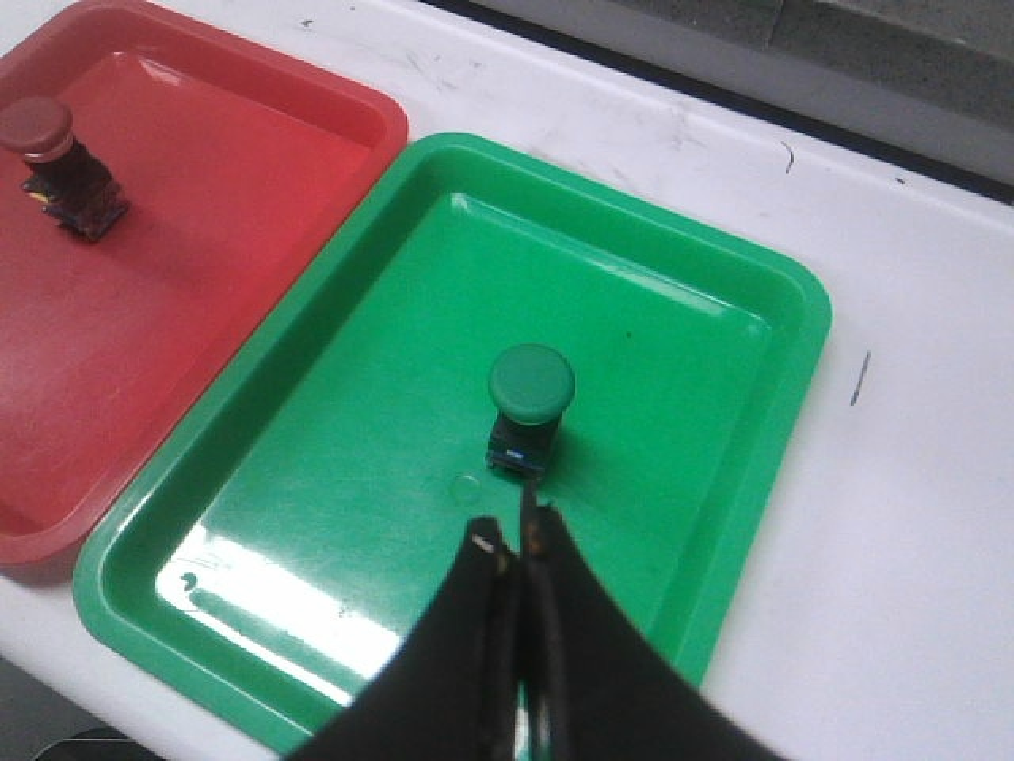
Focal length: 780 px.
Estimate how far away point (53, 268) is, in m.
0.442
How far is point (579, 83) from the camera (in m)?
0.543
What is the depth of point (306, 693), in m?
0.333
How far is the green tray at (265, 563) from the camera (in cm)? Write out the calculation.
Physical size ≈ 25.6 cm
Edge pixels: (216, 380), (735, 582)
Size in pixels = √((735 - 216)² + (582 - 380)²) = 557 px
Distance from the camera = focal length × physical size / size in pixels = 780 × 25.6 / 557 = 35.8 cm
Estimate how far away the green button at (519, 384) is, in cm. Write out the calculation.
Physical size ≈ 3.7 cm
Edge pixels: (488, 384), (574, 384)
Size in pixels = 574 - 488 = 86 px
Distance from the camera = focal length × physical size / size in pixels = 780 × 3.7 / 86 = 33.6 cm
